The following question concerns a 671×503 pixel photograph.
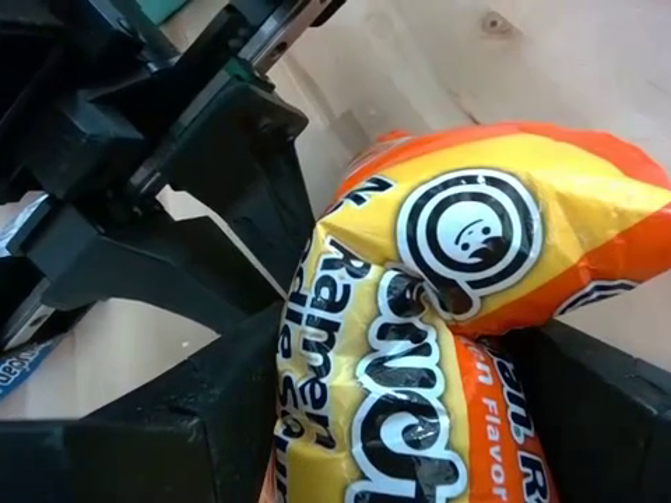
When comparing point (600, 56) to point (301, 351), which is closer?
point (301, 351)

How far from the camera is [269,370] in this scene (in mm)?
86

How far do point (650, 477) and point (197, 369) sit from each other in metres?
0.068

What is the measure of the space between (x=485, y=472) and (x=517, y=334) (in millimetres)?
38

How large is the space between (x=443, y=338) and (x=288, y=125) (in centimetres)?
8.0

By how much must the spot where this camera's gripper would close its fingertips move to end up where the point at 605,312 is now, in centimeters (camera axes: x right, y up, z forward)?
(5.1, 0.3, 0.2)

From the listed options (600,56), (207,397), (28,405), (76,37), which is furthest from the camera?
(28,405)

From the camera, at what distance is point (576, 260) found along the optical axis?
7.1cm

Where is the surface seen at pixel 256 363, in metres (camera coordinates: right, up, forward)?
(-0.013, -0.019, 0.080)

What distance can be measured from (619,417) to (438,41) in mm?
154

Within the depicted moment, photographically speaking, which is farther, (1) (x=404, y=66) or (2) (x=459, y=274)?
(1) (x=404, y=66)

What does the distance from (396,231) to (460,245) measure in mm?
11

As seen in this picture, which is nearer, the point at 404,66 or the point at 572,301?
the point at 572,301

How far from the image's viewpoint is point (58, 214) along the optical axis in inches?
4.68

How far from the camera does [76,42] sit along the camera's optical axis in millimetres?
105

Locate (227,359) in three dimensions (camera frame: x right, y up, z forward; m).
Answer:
(-0.018, -0.018, 0.076)

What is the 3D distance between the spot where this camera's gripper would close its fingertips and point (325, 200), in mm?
85

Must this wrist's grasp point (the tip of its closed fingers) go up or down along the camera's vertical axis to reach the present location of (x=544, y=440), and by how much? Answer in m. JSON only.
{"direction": "down", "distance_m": 0.019}

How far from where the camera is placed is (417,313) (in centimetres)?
7.8

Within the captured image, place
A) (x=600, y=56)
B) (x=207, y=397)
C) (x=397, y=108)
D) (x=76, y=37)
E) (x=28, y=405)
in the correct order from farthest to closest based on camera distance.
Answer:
(x=28, y=405) > (x=397, y=108) > (x=600, y=56) > (x=76, y=37) > (x=207, y=397)

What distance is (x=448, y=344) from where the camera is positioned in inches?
3.03

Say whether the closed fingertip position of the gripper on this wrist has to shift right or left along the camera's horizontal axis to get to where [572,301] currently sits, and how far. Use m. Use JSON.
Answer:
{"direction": "right", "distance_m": 0.024}

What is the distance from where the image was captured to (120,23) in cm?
11.4

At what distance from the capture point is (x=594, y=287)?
0.244 feet

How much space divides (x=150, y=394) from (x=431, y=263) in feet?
0.155

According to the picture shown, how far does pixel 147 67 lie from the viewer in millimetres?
117

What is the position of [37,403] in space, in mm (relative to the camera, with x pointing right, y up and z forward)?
(-164, -84, 260)
